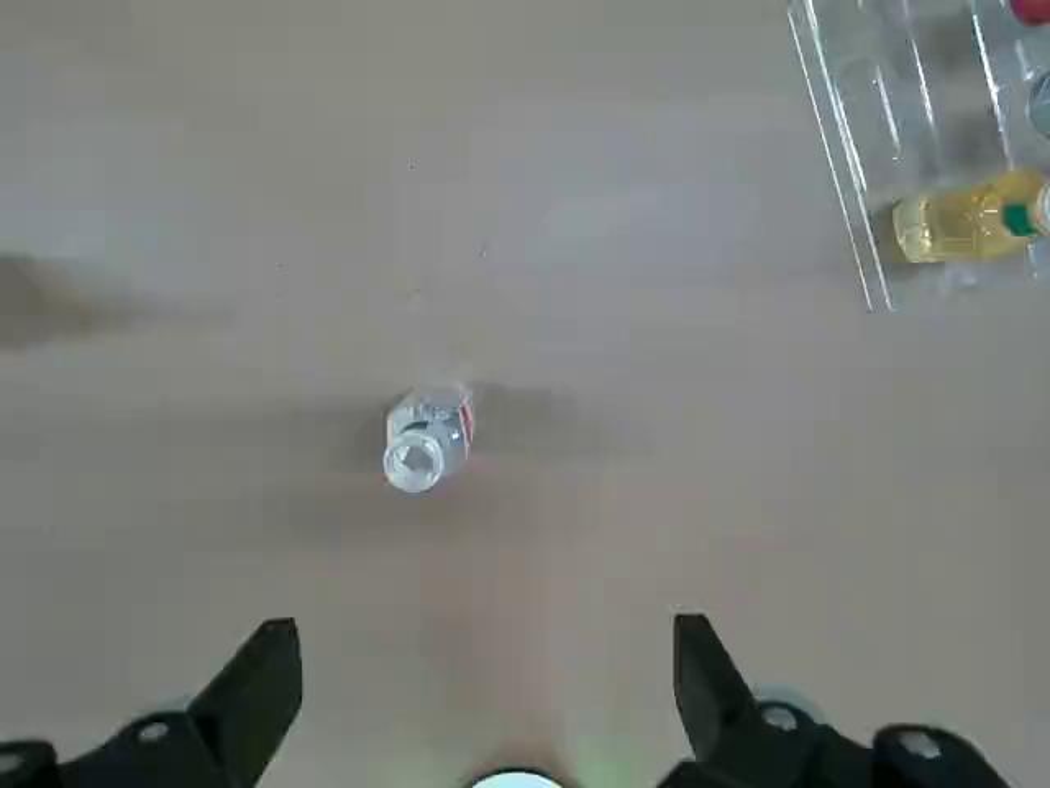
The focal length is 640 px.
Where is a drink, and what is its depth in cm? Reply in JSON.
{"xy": [990, 220], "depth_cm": 47.7}
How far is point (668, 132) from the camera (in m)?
0.584
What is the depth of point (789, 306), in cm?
60.9
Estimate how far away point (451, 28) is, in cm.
57.0
